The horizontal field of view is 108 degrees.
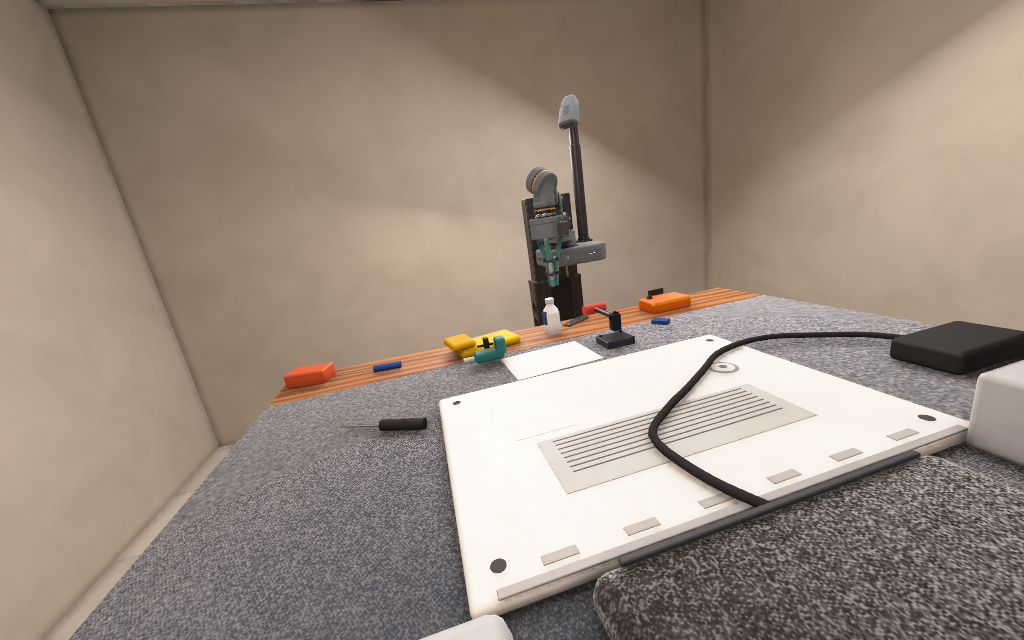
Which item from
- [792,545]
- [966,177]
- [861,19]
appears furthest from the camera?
[861,19]

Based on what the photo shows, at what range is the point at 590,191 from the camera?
2.810 m

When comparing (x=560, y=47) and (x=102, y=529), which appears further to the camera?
(x=560, y=47)

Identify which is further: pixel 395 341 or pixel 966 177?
pixel 395 341

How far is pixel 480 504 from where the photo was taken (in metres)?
0.600

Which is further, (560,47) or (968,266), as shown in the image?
(560,47)

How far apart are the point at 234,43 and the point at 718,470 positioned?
118.70 inches

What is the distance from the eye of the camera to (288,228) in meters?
2.375

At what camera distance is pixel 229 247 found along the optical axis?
7.605 ft

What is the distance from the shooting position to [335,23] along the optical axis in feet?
7.247

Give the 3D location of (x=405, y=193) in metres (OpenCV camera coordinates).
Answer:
(-0.708, -0.841, 2.499)

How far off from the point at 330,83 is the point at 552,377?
2344mm

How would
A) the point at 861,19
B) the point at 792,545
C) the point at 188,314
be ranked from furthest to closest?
the point at 188,314 > the point at 861,19 > the point at 792,545

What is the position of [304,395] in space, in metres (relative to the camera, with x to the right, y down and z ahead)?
(-0.675, 0.246, 1.223)

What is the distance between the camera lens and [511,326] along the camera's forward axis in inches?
113.58

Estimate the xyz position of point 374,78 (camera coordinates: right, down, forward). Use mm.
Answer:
(-847, -1488, 2316)

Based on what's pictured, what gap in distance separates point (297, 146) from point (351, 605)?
2.551 m

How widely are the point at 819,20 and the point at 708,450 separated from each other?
268.2cm

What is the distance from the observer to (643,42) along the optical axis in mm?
2672

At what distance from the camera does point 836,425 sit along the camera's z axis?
25.98 inches

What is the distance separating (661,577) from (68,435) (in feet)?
7.668

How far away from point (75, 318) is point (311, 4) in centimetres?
204.1

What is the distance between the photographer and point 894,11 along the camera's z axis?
174.9 centimetres
